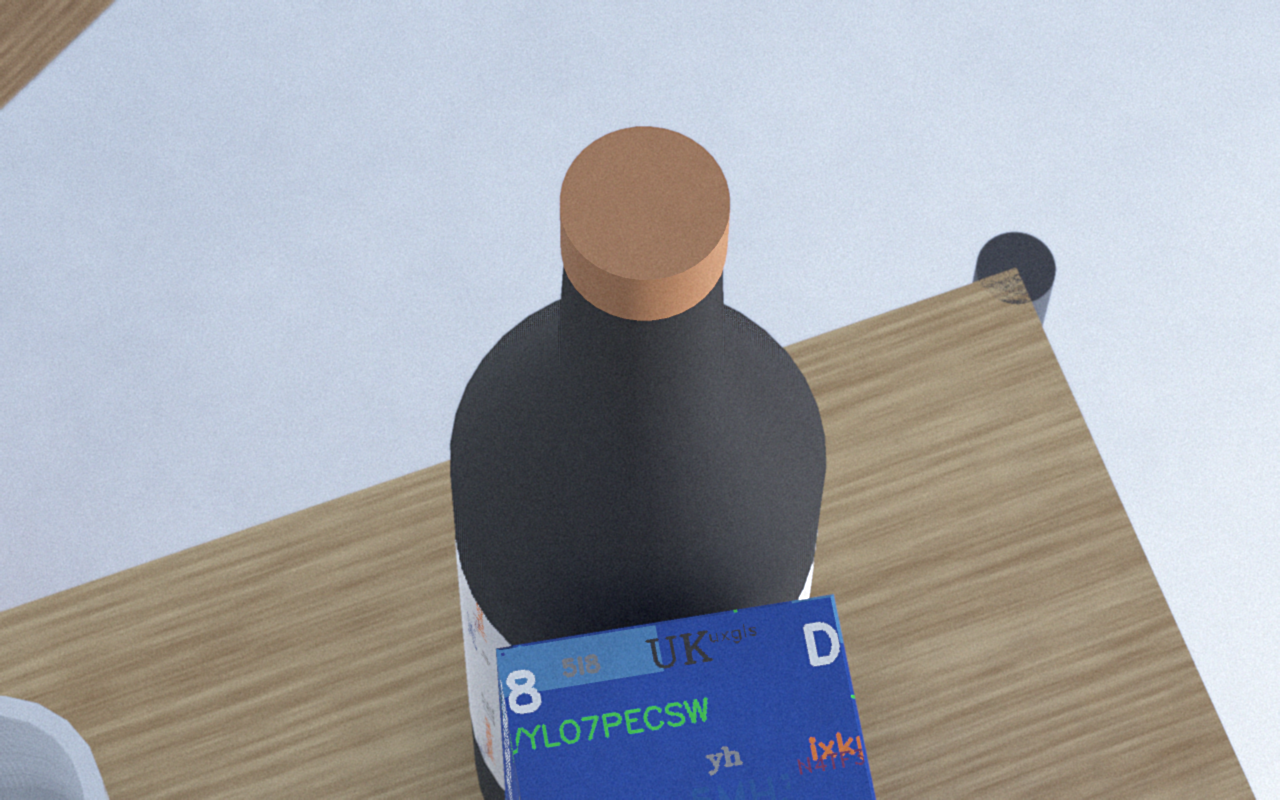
depth from camera for the spot at pixel 566,797
1. 75 cm 2. 20 cm 3. 38 cm 4. 148 cm
-> 1
Guess how far the spot at pixel 1188,15 is from the lens.
1. 80 cm 2. 303 cm 3. 156 cm
-> 3
Guess how far the bottle at 629,432 is from the lens.
1. 75 cm 2. 42 cm 3. 24 cm
-> 1
Camera-to-spot at pixel 39,675 range?
1. 47 cm 2. 98 cm
-> 2
Give the depth of the spot at pixel 1043,797 relative to the camera.
1. 97 cm 2. 309 cm 3. 173 cm
-> 1
